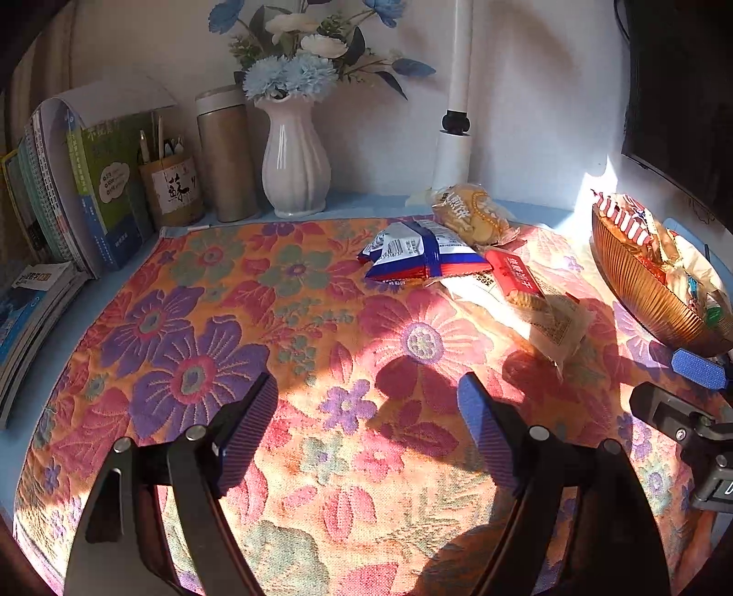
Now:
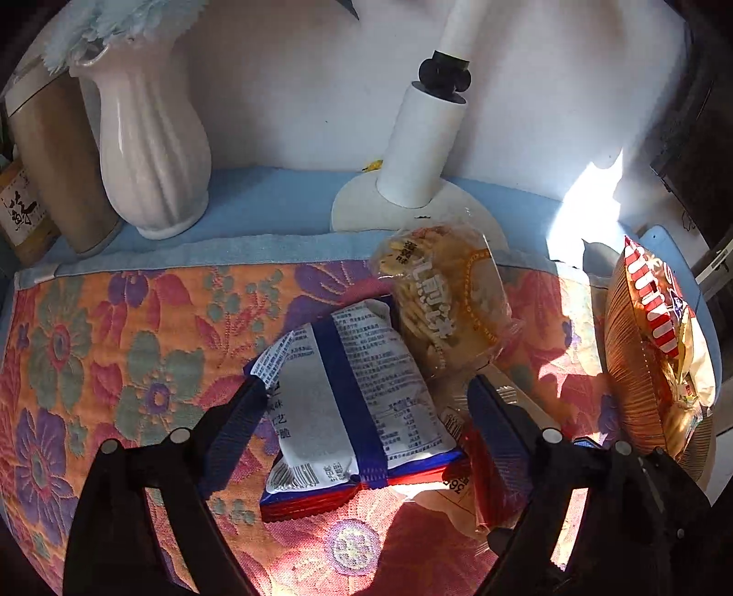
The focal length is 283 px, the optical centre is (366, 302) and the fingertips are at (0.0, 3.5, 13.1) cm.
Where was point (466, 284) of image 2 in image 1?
[474, 202]
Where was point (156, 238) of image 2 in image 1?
[292, 216]
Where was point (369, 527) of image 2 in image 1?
[434, 329]
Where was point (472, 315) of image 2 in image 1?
[479, 214]
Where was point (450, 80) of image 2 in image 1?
[458, 124]
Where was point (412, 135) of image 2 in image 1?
[444, 157]
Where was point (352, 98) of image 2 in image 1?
[409, 146]
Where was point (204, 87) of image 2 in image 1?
[322, 137]
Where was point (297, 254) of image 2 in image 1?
[388, 214]
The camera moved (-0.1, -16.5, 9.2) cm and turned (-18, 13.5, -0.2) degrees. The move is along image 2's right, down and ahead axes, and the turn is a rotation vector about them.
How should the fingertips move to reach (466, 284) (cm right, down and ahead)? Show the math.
In image 1: (474, 202)
Lens distortion: too large to triangulate
Depth ≈ 13.4 cm
Right of the camera ≈ 4.9 cm
Down from the camera ≈ -0.9 cm
From the fingertips = (right, down, depth) − fingertips = (4.9, -0.9, 13.4) − (0.0, 3.5, 13.1) = (4.9, -4.4, 0.3) cm
Between the fingers? no
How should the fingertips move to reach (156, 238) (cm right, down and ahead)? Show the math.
In image 1: (292, 216)
Lens distortion: large, but it has little effect on this depth
Corrected for the turn = (292, 216) rotated by (18, -13.5, 0.2) degrees = (193, 86)
Disparity in y = 86 − 238 = -152 px
Pixels from centre = 86 − 302 = -216 px
Depth = (focal length × move down − pixels from centre × move ahead) ÷ disparity = (283 × (-16.5) − (-216) × 9.2) ÷ (-152) = (-4669.5 − (-1987.2)) ÷ (-152) = -2682.3 ÷ (-152) = 17.6 cm
Right of the camera ≈ -16.8 cm
Down from the camera ≈ -5.2 cm
From the fingertips = (right, down, depth) − fingertips = (-16.8, -5.2, 17.6) − (0.0, 3.5, 13.1) = (-16.8, -8.7, 4.5) cm
Between the fingers? no
